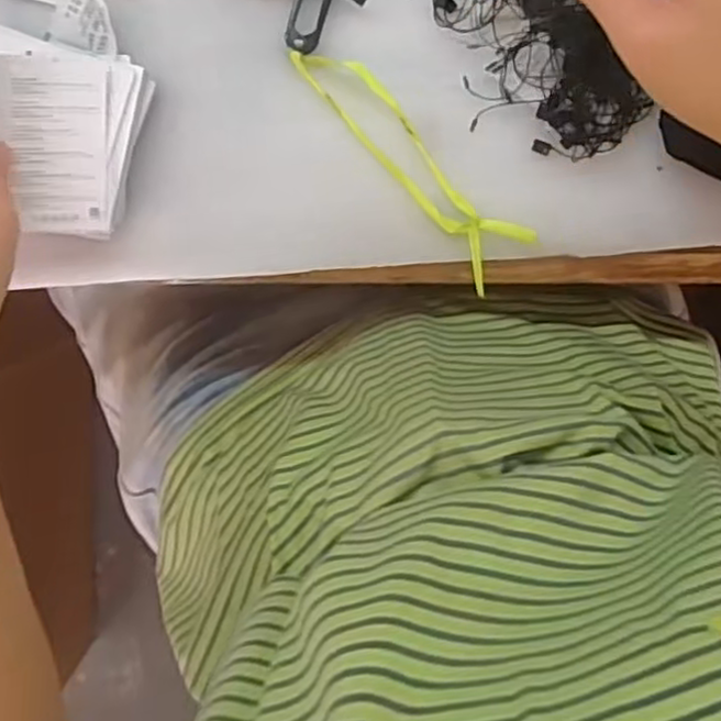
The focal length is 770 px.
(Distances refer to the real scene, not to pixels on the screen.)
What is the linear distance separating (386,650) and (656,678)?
0.280ft

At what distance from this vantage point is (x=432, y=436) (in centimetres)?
37.6

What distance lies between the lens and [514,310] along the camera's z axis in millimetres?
481

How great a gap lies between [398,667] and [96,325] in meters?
0.407

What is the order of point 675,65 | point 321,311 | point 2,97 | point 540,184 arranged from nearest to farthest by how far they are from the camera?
point 675,65 → point 2,97 → point 540,184 → point 321,311

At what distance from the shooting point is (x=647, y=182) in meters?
0.419

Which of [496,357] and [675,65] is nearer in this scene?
[675,65]

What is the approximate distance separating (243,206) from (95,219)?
0.256 feet

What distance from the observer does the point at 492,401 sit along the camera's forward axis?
39.2cm

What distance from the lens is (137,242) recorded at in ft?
1.430

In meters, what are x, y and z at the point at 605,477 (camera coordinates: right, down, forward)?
(0.108, 0.047, 0.350)

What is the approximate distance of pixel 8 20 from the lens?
1.345ft

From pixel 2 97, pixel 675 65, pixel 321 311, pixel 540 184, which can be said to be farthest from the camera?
pixel 321 311

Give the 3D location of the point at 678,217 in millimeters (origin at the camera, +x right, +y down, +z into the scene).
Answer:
(184, -83, 424)

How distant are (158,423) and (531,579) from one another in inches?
11.70

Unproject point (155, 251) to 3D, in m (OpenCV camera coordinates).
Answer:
(-0.113, -0.065, 0.438)

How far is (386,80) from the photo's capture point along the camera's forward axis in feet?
1.347

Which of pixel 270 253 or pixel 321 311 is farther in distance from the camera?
pixel 321 311

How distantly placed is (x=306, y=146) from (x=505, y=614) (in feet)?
0.819

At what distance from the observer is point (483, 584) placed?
30.9cm

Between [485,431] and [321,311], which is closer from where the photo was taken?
[485,431]

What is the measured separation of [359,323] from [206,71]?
18.4cm

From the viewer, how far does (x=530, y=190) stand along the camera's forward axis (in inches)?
16.71
